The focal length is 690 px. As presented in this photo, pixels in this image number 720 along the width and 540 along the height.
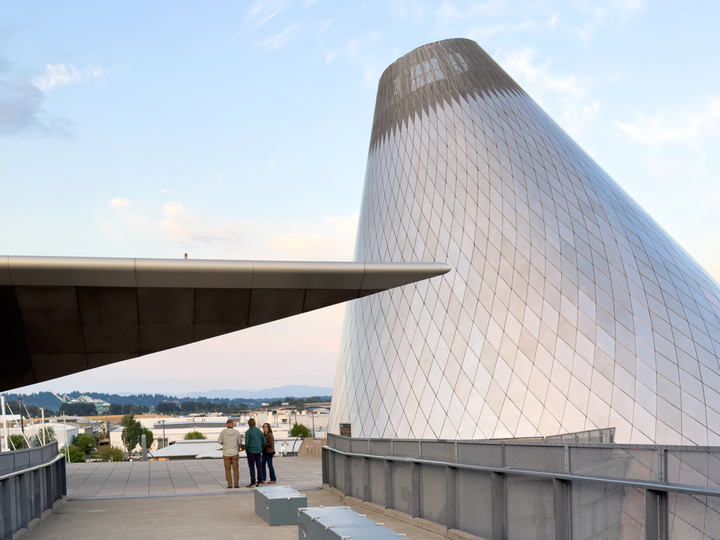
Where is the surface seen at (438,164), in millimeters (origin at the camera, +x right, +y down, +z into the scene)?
(3651, -4911, 32008)

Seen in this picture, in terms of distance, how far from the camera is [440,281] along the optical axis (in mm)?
28882

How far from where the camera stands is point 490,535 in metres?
8.15

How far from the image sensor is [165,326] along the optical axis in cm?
1485

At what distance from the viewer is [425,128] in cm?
3367

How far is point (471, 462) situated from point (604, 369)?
16581mm

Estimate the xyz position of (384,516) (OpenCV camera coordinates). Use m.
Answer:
(0.40, 3.98, 11.09)

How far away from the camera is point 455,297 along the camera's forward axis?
2797 centimetres

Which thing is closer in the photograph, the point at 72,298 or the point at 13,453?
the point at 13,453

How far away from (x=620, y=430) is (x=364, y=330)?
13174mm

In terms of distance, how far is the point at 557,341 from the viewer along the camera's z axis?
24962 mm

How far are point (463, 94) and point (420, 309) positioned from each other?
1154cm

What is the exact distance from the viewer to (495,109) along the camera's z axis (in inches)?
1295

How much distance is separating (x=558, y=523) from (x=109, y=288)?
31.4ft

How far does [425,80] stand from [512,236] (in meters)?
11.5

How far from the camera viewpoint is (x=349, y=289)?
1399 cm

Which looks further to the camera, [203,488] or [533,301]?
[533,301]

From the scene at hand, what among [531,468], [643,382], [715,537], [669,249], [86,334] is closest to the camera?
[715,537]

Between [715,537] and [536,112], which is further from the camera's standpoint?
[536,112]

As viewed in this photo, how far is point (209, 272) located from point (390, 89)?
26586 millimetres

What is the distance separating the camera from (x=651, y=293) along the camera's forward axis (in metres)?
25.5

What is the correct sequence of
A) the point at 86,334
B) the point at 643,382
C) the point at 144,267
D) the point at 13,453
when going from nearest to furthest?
the point at 13,453, the point at 144,267, the point at 86,334, the point at 643,382

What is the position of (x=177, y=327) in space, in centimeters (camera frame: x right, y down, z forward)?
(-396, 125, 1498)
